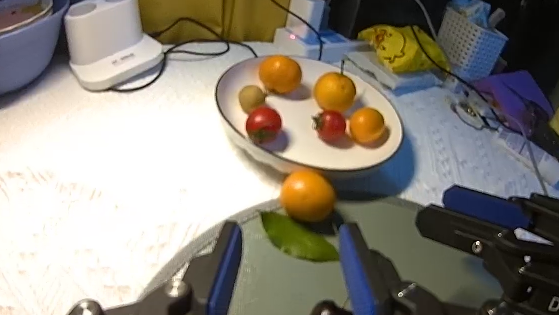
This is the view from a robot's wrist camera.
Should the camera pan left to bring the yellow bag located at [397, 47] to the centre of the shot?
no
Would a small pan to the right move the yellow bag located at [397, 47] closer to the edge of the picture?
no
